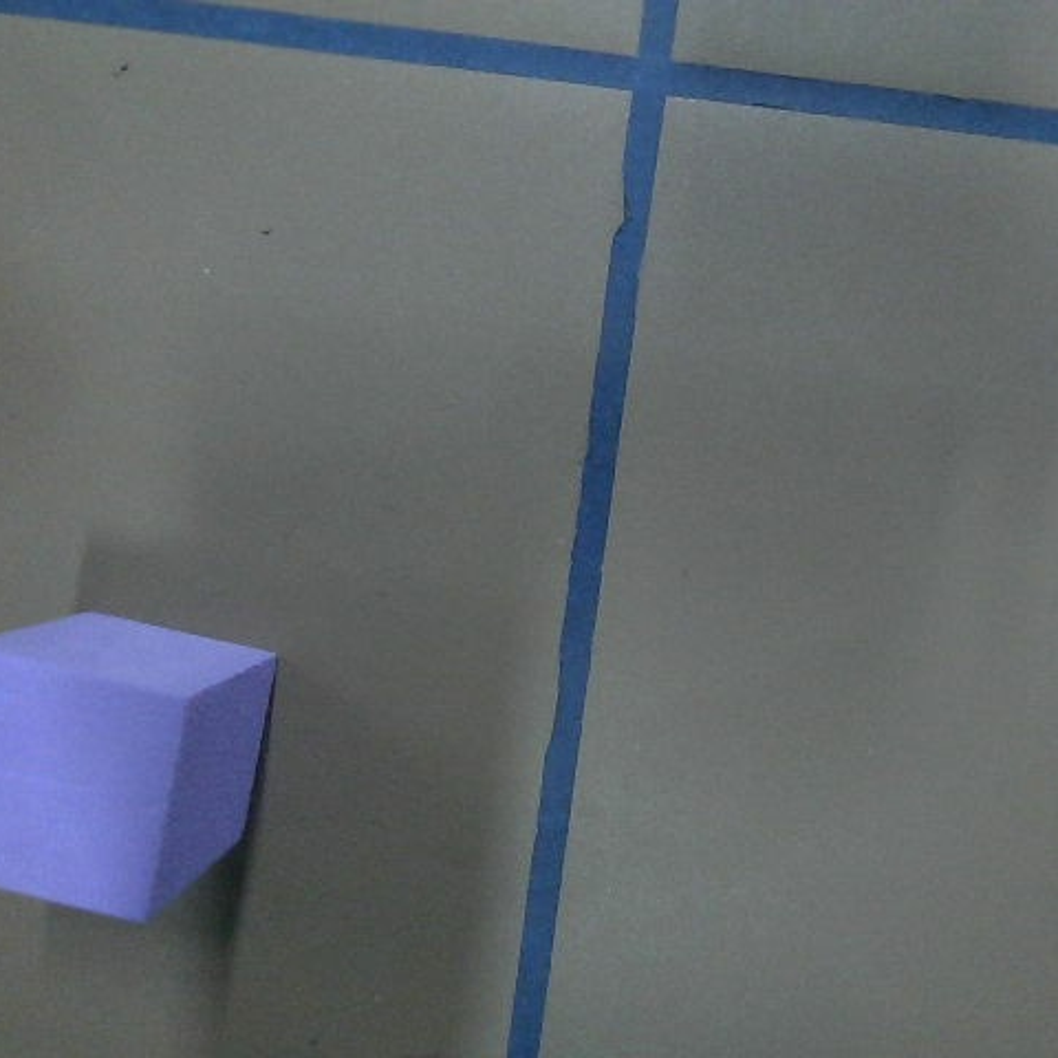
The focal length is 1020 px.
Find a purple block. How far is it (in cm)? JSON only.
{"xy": [106, 732], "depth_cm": 25.7}
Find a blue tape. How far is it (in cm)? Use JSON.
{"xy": [600, 435], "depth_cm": 30.8}
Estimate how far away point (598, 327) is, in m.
0.31
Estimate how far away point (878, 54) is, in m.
0.30
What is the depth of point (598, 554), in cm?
31.0
